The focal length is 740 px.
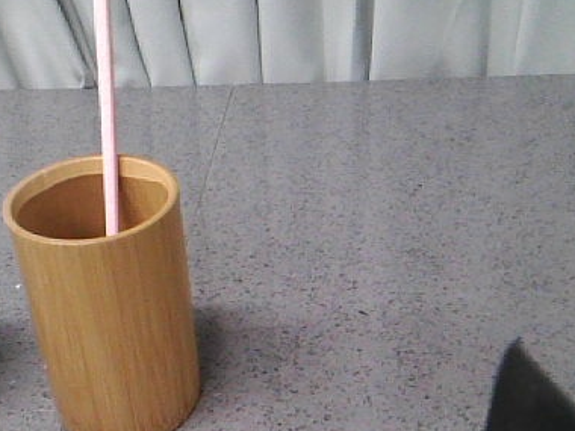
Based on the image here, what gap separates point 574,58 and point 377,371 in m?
0.46

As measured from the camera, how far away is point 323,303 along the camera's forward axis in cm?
47.3

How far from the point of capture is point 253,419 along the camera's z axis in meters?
0.39

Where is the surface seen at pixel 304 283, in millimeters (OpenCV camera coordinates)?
(11, 45, 491)

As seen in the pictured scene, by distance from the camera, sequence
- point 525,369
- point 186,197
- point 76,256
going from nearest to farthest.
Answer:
1. point 525,369
2. point 76,256
3. point 186,197

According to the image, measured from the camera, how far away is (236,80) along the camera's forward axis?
77.3 cm

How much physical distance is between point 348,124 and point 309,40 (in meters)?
0.12

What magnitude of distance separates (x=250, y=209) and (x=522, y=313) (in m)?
0.21

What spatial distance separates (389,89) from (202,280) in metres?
0.34

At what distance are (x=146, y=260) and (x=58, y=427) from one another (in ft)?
0.43

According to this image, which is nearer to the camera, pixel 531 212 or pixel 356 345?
pixel 356 345

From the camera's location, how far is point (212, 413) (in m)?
0.40

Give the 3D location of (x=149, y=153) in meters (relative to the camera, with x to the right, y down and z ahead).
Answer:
(-0.123, -0.055, 0.653)

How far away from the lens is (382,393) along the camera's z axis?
40.7 cm

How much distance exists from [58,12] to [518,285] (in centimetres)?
50.9

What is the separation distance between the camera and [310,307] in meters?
0.47

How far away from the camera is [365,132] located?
66.9 centimetres

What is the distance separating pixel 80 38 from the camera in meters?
0.75

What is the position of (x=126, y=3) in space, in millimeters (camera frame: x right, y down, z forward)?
(-161, -211, 738)

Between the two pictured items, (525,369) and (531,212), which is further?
(531,212)

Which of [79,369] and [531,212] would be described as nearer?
[79,369]

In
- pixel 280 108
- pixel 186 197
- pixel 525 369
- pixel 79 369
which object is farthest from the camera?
pixel 280 108

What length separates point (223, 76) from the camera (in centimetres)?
77.1
